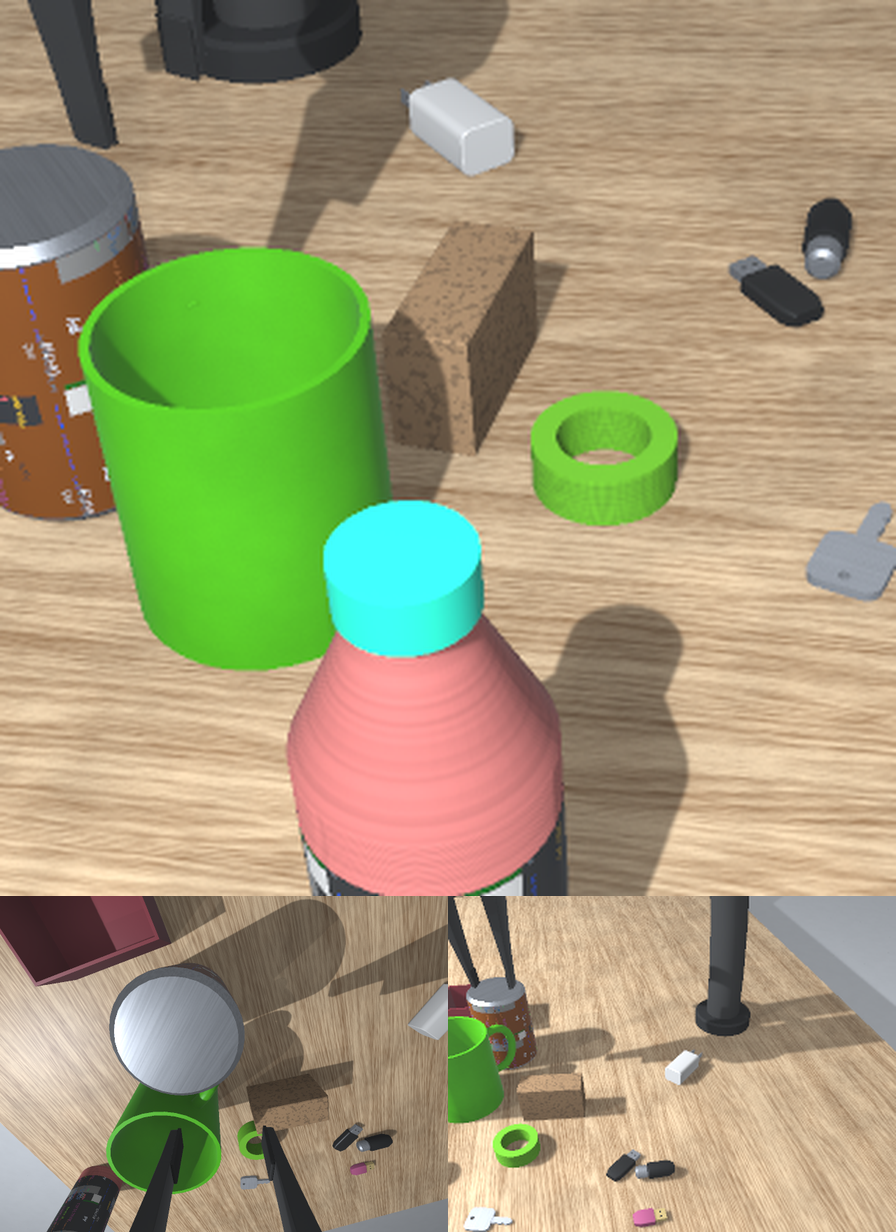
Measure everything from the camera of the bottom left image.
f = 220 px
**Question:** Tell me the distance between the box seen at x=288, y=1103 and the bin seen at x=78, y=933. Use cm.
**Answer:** I get 23.9 centimetres.

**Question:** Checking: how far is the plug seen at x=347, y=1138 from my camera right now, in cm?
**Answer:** The plug seen at x=347, y=1138 sits about 29.9 centimetres away.

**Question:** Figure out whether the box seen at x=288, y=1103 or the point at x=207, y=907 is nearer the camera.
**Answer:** The nearer one is the point at x=207, y=907.

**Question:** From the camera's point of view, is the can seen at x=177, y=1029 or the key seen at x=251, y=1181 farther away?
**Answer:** That would be the key.

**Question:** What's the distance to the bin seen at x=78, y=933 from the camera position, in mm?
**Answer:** Looks like 187 millimetres.

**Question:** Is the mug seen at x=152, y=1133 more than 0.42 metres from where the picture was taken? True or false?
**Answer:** False.

